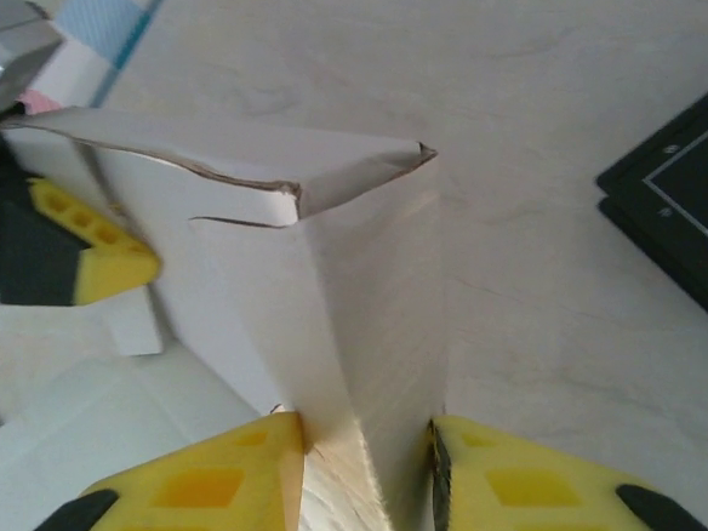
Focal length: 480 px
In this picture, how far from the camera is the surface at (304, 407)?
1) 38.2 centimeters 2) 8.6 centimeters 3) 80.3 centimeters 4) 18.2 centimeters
2
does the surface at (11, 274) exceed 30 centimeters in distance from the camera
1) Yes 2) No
2
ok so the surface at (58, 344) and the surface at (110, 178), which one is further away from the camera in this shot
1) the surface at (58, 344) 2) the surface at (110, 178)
1
